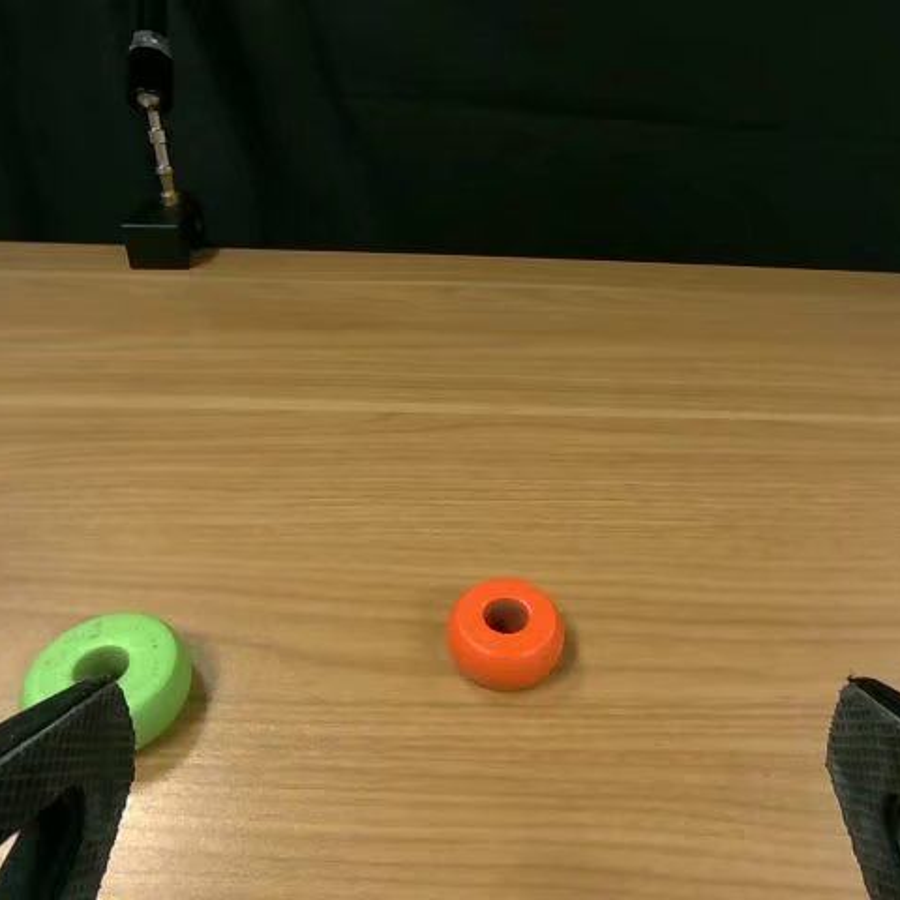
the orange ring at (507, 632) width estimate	42 mm
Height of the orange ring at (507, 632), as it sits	22 mm
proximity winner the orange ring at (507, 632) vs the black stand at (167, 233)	the orange ring
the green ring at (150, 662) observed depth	246 mm
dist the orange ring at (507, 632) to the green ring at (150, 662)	126 mm
